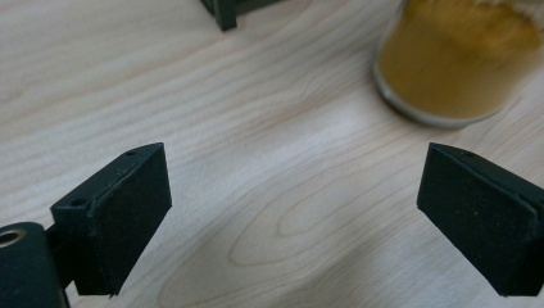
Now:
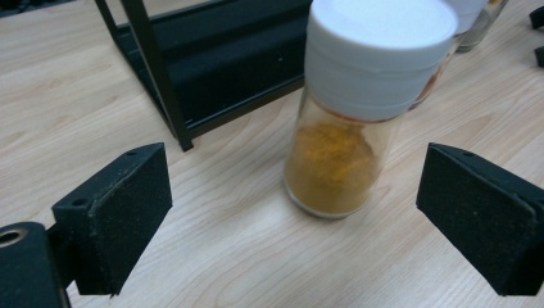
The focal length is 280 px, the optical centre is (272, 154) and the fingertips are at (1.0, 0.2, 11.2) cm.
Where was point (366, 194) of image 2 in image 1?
[506, 93]
